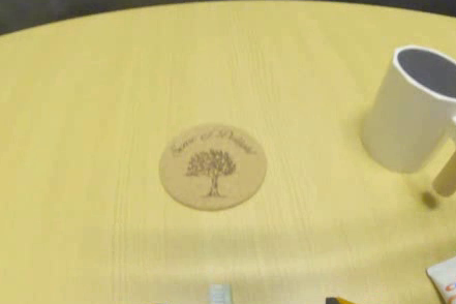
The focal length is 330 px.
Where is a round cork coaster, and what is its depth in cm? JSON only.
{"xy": [213, 158], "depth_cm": 29.5}
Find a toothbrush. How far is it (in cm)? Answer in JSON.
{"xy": [222, 301], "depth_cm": 21.7}
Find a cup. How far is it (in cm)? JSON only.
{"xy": [425, 101], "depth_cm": 22.0}
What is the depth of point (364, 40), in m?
0.454
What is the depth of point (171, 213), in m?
0.263
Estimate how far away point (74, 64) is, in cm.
39.8
